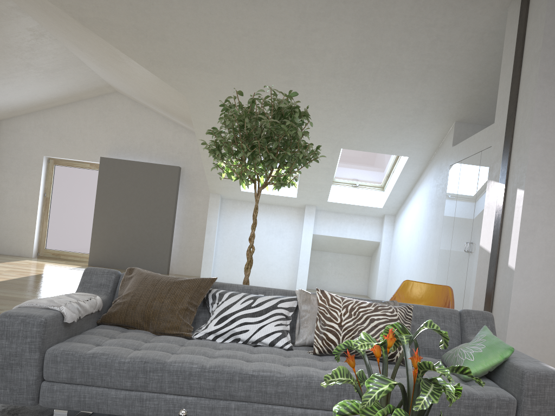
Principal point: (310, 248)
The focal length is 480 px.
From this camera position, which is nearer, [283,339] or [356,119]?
[283,339]

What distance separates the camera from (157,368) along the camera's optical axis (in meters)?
2.08

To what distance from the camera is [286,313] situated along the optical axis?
2.74 metres

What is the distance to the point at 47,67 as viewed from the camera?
27.3 feet

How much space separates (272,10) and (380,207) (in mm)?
4771

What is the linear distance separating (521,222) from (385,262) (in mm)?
5445

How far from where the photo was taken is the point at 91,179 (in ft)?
33.9

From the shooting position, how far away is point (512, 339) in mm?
3997

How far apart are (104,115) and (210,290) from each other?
8.72m

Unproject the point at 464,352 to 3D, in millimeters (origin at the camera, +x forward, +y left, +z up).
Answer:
(2490, -797, -544)

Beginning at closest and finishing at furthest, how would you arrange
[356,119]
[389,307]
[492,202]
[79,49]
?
[389,307] → [492,202] → [356,119] → [79,49]

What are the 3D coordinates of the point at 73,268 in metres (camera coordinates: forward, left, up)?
(9.01, 4.44, -0.38)

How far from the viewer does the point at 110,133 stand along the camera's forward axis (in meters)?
10.1

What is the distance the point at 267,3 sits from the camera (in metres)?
4.98

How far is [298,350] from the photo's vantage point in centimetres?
256

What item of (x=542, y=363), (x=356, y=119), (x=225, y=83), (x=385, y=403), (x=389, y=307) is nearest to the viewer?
(x=385, y=403)

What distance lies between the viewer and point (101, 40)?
579 cm

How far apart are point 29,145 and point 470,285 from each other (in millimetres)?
9362

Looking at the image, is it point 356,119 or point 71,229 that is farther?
point 71,229

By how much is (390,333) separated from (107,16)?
5.51 metres

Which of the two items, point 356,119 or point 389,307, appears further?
point 356,119

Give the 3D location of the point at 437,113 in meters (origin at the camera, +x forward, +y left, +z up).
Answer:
(6.39, -1.68, 1.79)

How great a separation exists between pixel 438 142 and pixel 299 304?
496 cm
